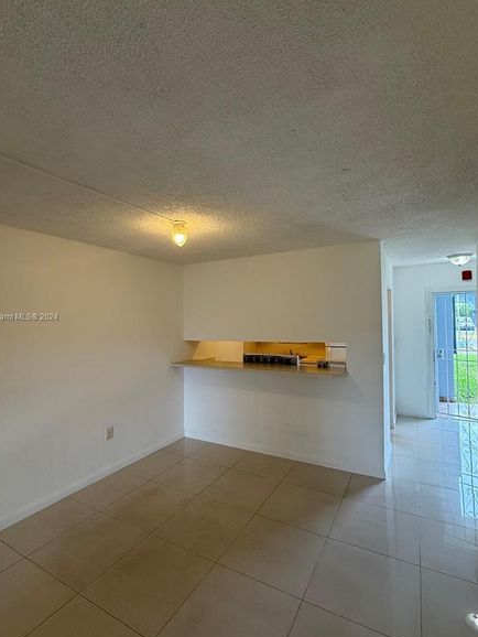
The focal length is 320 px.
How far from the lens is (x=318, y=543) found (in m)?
2.28

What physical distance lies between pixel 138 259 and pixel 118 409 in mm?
1679

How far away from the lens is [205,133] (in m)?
1.36

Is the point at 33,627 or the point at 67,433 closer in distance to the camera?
the point at 33,627

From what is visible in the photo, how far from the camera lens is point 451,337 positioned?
531cm

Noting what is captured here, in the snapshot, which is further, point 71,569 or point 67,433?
point 67,433

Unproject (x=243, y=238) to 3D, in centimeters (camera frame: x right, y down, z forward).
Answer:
(5, -75, 304)

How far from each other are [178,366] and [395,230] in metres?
2.90

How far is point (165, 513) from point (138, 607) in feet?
2.91

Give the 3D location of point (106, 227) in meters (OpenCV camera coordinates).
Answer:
(-1.09, -0.75, 2.65)

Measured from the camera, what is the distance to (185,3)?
0.81 meters

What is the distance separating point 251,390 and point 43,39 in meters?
3.53

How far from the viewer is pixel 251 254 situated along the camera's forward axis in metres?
3.74

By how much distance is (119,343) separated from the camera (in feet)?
11.4

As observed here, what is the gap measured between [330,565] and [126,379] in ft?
8.29

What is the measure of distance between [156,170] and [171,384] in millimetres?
3031

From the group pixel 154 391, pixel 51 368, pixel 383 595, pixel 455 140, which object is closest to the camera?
pixel 455 140

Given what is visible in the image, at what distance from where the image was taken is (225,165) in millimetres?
1638

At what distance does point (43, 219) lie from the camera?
2.44m

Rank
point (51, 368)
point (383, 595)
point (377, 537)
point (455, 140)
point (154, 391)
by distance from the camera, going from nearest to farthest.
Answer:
point (455, 140) < point (383, 595) < point (377, 537) < point (51, 368) < point (154, 391)

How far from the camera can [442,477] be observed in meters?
3.20

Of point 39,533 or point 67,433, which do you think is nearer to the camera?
point 39,533

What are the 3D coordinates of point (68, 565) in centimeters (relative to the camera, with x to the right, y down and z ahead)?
(-110, 160, 209)
